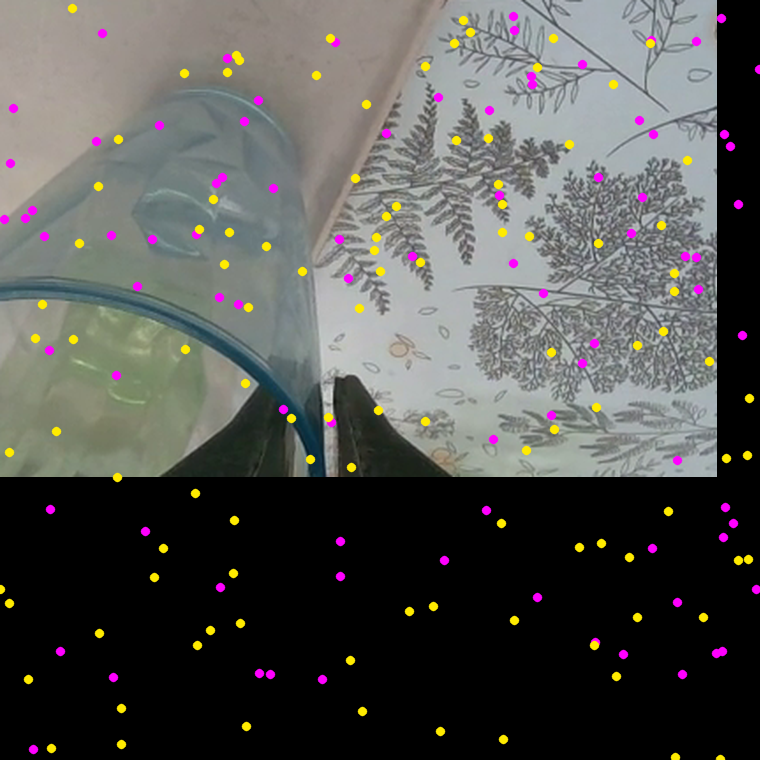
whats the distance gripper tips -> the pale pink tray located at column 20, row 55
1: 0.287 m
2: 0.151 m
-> 2
